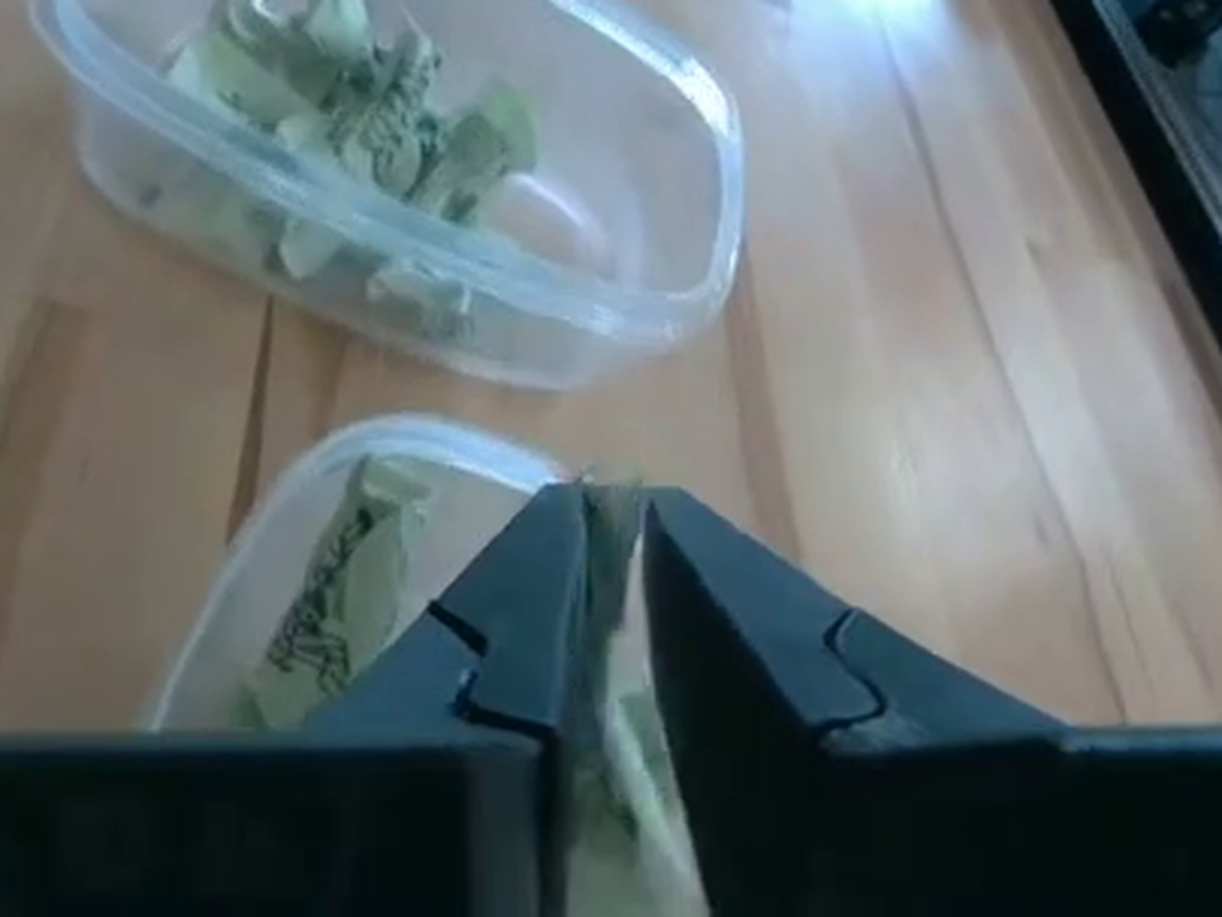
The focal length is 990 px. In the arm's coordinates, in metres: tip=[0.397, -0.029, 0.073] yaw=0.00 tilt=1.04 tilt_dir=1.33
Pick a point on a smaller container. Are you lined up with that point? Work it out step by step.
Smaller container: pixel (481, 472)
Spot straight below the gripper: (418, 747)
Offset right in the picture: about -0.009 m, ignoring height (the point only appears right of the landing spot because of the viewpoint)
Offset up in the picture: about 0.024 m
Picture right, in the arm's axes = (cos(yaw), sin(yaw)) = (cos(0.00), sin(0.00)) = (1.000, 0.000)
Picture up, in the arm's axes = (-sin(yaw), cos(yaw)) = (0.000, 1.000)
Move = offset right * picture right + offset up * picture up = -0.009 * (1.000, 0.000) + 0.024 * (0.000, 1.000) = (-0.009, 0.024) m
Target = tip + move = (0.397, -0.029) + (-0.009, 0.024) = (0.388, -0.005) m
Length of the move = sqrt((-0.009)^2 + 0.024^2) = 0.026 m
Lined up (within 0.02 m)? 0.026 >= 0.02, so no
